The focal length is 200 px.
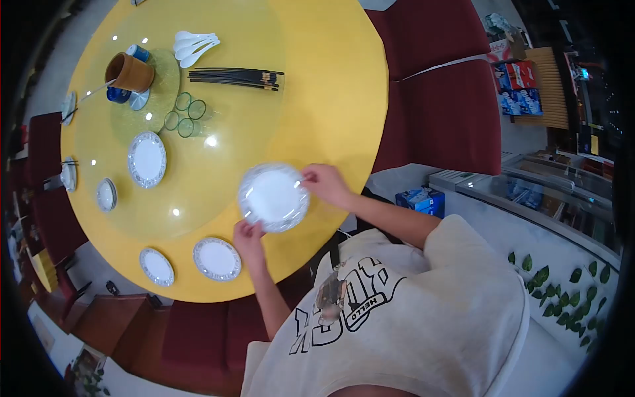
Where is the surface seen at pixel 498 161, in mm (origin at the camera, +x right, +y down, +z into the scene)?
(605, -113, 476)

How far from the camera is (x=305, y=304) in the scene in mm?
353

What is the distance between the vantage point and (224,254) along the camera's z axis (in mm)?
592

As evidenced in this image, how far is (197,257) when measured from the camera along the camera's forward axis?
57.6 cm

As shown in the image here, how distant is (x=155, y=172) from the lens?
458 millimetres

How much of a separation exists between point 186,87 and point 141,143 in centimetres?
22.0

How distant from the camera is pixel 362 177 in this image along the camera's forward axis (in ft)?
2.011

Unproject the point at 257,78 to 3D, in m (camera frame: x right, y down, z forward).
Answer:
(-0.160, -0.307, 0.455)

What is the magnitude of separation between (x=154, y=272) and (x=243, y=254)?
508 mm

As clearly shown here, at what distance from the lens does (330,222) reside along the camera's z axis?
0.634 m

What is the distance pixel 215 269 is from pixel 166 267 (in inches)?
8.53

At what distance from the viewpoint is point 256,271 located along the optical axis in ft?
1.427

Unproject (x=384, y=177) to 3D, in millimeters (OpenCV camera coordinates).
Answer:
(500, -137, 1506)

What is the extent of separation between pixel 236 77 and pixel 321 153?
32.6cm

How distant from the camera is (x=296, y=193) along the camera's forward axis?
47.6 centimetres

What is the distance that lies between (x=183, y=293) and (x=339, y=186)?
69.0 centimetres

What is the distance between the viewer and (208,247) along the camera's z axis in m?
0.581

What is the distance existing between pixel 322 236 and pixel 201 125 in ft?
1.622
